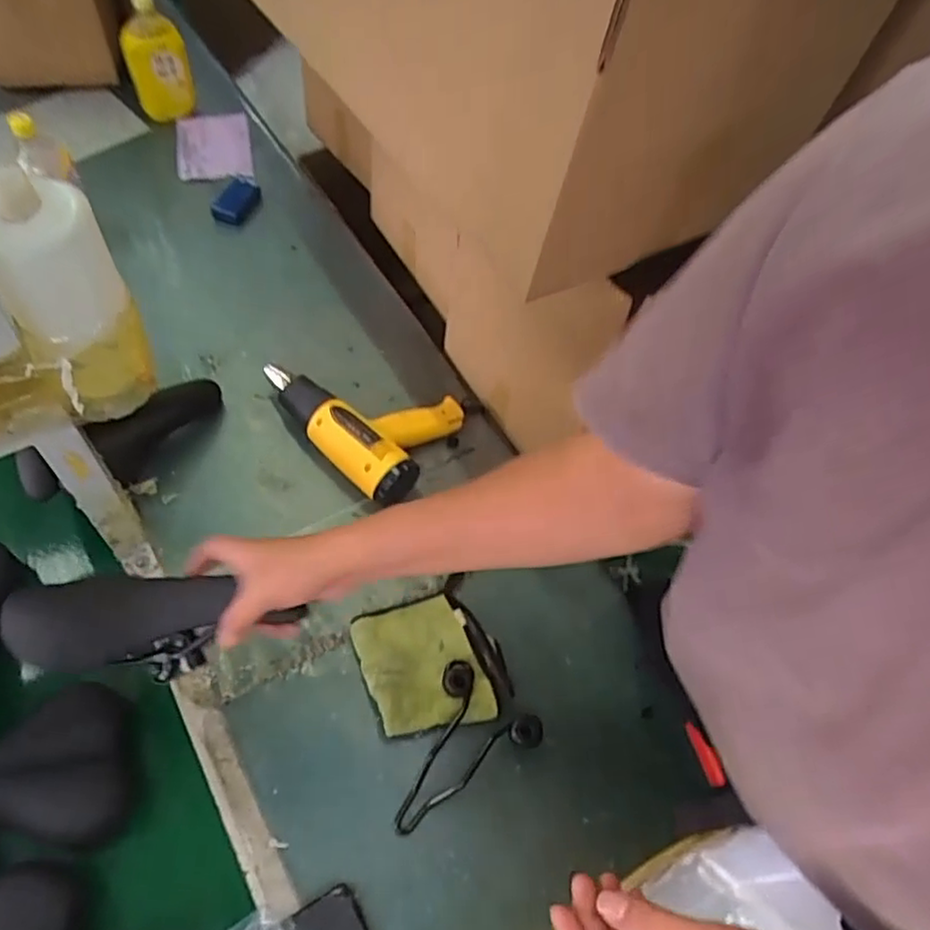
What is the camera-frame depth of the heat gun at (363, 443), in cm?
94.8
